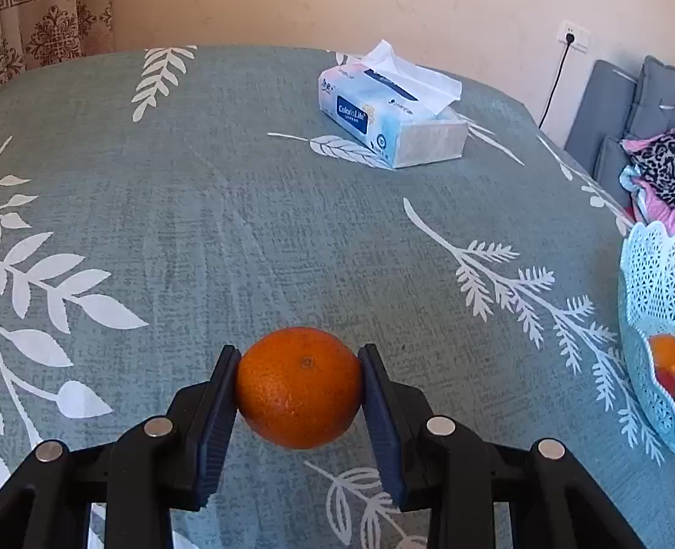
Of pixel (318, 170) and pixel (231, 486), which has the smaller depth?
pixel (231, 486)
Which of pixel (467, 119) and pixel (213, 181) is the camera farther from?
pixel (467, 119)
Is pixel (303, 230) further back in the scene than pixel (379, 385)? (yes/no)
yes
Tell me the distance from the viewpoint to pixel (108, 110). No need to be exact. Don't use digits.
twenty-nine centimetres
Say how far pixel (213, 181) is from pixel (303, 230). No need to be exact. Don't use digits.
eight centimetres
